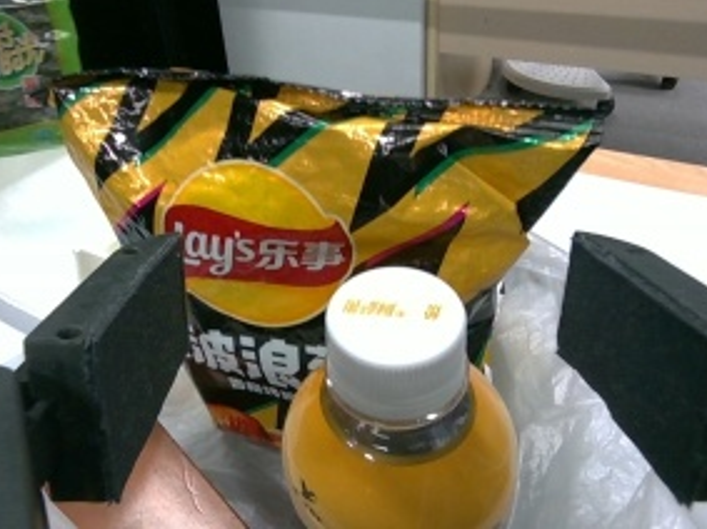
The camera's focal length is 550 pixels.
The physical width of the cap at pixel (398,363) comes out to three centimetres.
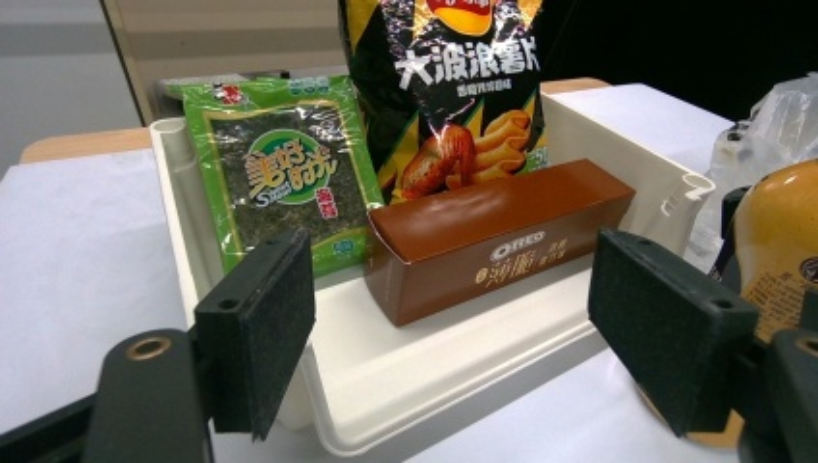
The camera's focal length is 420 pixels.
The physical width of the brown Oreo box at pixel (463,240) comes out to seven centimetres.
